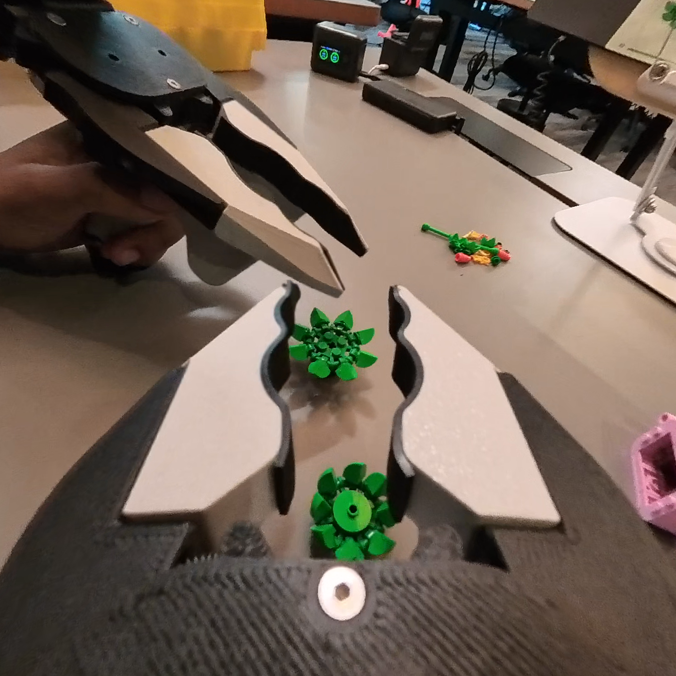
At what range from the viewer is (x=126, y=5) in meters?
0.399

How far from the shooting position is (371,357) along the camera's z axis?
202mm

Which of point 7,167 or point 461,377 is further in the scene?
point 7,167

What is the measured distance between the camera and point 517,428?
78 mm

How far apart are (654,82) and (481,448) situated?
1.160ft

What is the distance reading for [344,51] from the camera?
1.846 ft

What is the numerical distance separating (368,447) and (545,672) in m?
0.152

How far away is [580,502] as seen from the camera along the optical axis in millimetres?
65

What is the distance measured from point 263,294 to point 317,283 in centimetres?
8.6

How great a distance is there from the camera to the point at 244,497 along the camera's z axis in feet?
0.223

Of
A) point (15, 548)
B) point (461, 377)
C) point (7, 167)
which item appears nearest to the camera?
point (15, 548)

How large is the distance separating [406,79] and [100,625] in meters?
0.803

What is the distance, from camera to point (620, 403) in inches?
9.66

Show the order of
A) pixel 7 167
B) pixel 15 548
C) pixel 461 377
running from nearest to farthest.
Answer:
pixel 15 548 → pixel 461 377 → pixel 7 167

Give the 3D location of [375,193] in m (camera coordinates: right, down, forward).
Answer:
(0.037, -0.142, 0.372)

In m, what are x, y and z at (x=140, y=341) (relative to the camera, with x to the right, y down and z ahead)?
(-0.106, 0.001, 0.213)

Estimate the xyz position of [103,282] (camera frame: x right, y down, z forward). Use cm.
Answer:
(-14.1, -3.5, 23.7)

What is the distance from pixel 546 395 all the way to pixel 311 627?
23.0 cm

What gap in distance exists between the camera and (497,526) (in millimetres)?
63

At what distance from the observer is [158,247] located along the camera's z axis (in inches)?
8.64

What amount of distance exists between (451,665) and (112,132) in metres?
0.174
